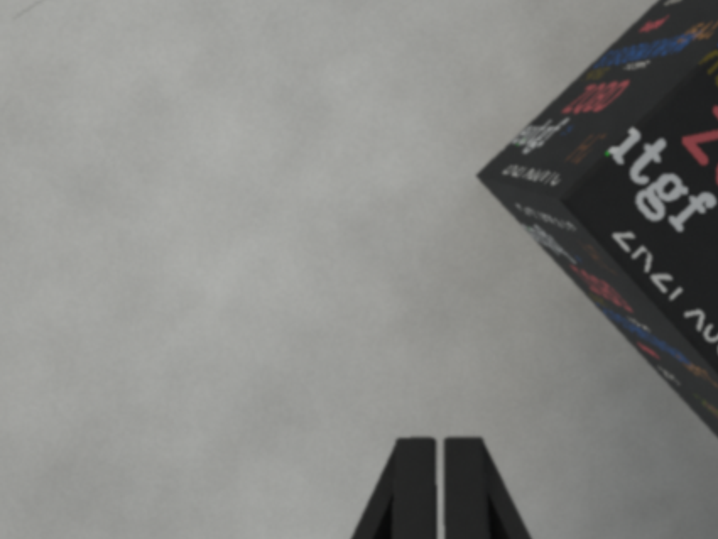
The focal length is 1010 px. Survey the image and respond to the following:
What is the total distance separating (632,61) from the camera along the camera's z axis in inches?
7.27

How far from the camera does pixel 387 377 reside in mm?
223

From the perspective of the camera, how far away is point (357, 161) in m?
0.216

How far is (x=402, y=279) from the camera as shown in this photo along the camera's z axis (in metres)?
0.220

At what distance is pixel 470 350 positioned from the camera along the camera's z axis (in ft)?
0.734

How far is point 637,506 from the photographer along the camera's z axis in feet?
0.761

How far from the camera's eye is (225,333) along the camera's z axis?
220mm

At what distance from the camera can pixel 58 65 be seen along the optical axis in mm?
209
